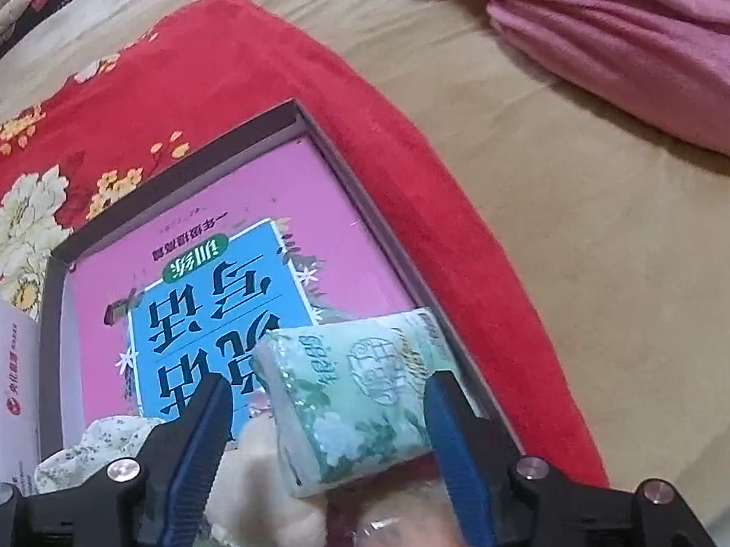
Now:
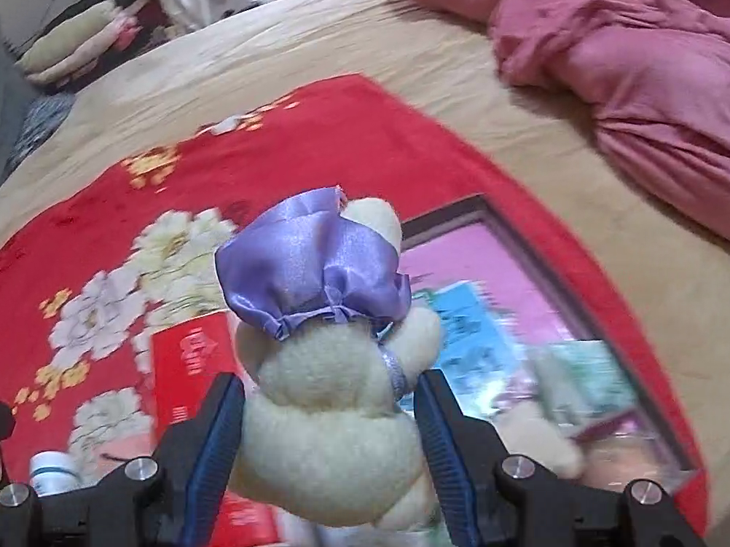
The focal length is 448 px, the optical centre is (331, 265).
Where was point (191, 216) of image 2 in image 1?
[38, 178]
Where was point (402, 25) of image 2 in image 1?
out of view
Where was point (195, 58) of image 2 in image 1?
[97, 6]
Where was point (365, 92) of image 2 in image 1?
[224, 8]
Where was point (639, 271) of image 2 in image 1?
[530, 187]
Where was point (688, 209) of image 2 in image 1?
[613, 95]
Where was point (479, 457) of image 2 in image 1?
on the gripper
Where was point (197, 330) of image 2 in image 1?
out of view
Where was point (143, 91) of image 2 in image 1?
[46, 49]
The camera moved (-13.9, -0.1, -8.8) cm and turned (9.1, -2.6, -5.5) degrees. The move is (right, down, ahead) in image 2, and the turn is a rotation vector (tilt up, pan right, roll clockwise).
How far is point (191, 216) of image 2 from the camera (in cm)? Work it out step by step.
In image 1: (38, 178)
Lens distortion: too large to triangulate
Depth by eye ≈ 56.4 cm
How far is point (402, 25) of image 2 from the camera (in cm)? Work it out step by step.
In image 1: out of view, so can't triangulate
Depth by eye ≈ 91.2 cm
